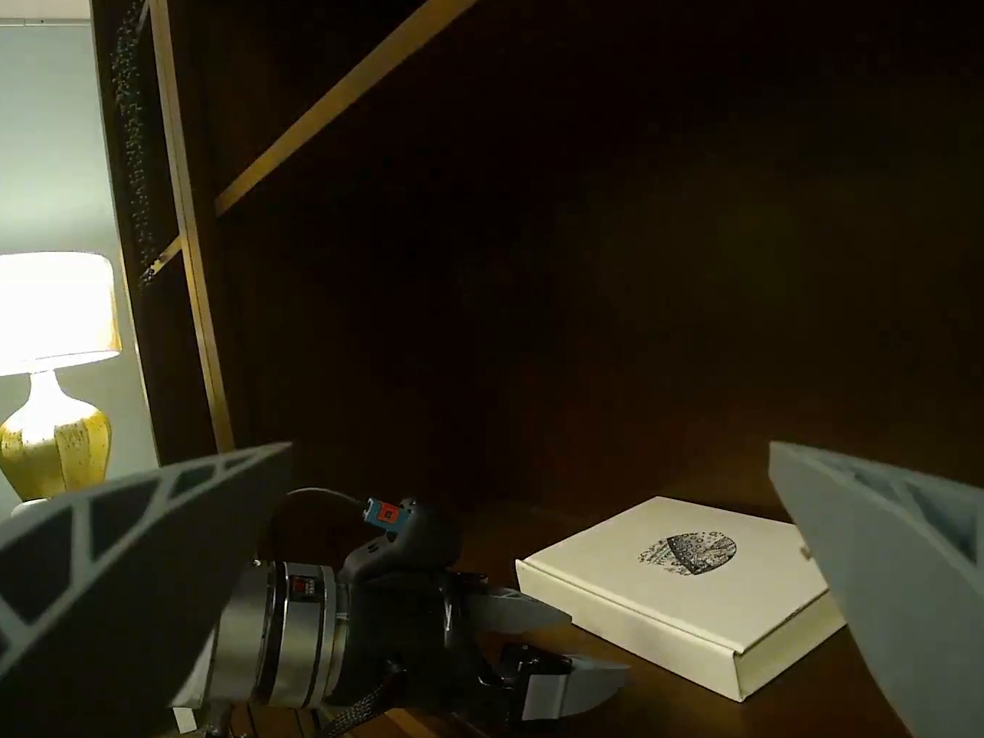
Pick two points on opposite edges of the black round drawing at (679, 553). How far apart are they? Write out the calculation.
True size ≈ 7.1 cm
Opposite edges: (639, 556), (735, 550)
Apparent size = √((735 − 639)² + (556 − 550)²) = 96 px
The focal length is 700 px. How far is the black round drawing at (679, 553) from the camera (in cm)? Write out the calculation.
Distance = focal length × true size ÷ apparent size = 700 × 7.1 ÷ 96 = 51.8 cm
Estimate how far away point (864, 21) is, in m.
0.443
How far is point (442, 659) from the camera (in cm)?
35.4
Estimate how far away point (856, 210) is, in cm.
47.0
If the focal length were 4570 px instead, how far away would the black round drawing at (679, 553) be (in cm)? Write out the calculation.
Distance = focal length × true size ÷ apparent size = 4570 × 7.1 ÷ 96 = 338.0 cm
